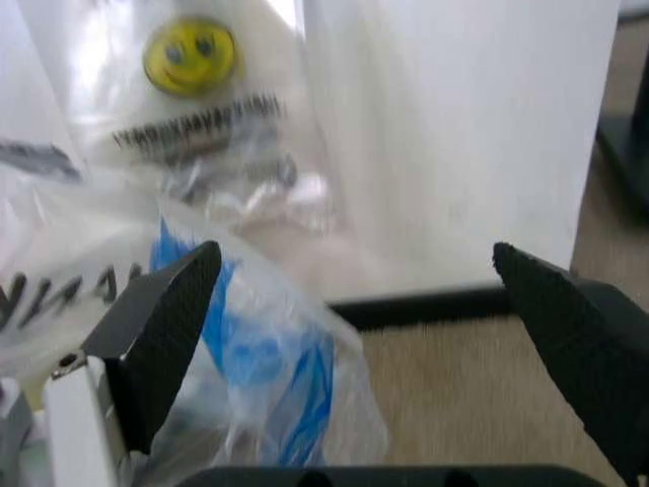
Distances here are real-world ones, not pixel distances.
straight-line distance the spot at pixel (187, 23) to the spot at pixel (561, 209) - 20.9 inches
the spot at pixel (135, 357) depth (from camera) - 2.8 inches
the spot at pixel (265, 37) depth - 14.1 inches
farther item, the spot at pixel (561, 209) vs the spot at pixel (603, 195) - the spot at pixel (603, 195)
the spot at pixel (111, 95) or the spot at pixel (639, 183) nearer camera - the spot at pixel (111, 95)
